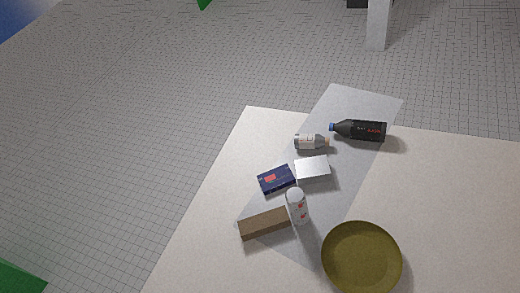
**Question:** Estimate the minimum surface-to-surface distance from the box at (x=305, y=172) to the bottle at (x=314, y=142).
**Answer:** 4.4cm.

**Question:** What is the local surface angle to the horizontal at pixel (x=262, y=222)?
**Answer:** 0 deg.

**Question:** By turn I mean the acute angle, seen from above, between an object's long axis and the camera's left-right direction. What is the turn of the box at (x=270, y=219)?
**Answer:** 15 deg.

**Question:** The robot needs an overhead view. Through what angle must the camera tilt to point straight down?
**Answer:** 41 deg.

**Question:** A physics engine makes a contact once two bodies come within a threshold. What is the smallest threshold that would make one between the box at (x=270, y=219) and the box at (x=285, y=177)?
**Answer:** 7.4cm.

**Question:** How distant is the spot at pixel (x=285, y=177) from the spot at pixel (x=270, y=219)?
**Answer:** 15.7cm.

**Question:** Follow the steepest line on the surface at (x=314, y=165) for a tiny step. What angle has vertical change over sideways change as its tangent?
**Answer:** 0 deg.

